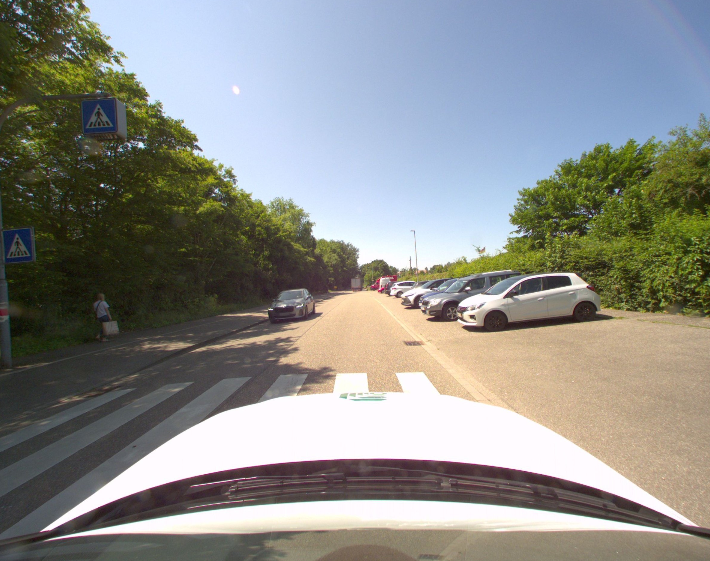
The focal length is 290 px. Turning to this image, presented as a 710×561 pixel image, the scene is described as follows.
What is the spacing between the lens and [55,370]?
253 inches

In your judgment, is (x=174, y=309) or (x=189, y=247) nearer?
(x=174, y=309)

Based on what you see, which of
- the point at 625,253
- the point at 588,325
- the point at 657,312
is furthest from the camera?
the point at 625,253

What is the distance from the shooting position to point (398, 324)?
1105 cm

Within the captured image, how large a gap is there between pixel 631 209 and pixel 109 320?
22048 mm

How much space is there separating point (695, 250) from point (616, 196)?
10117 mm

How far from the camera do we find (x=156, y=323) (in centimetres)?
1355

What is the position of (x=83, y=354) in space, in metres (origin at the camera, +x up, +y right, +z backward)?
(-1.95, -7.25, -7.86)

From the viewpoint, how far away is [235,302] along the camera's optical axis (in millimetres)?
26191

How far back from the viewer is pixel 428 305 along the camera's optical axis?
11275 mm

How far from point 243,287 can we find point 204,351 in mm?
20724

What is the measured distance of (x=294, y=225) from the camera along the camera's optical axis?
58180 mm

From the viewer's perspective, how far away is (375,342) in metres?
7.79

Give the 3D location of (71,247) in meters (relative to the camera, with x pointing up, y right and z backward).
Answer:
(1.24, -10.77, -11.22)

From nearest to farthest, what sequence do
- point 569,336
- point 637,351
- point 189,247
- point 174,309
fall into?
1. point 637,351
2. point 569,336
3. point 174,309
4. point 189,247

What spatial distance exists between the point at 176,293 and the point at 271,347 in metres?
13.5

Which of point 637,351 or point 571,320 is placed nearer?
point 637,351

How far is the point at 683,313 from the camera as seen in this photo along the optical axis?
729 centimetres

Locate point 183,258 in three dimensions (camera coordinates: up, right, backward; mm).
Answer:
(1468, -11667, -19958)

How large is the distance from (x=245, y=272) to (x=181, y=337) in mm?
16402

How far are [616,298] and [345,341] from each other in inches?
349

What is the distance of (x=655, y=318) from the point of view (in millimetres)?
7096
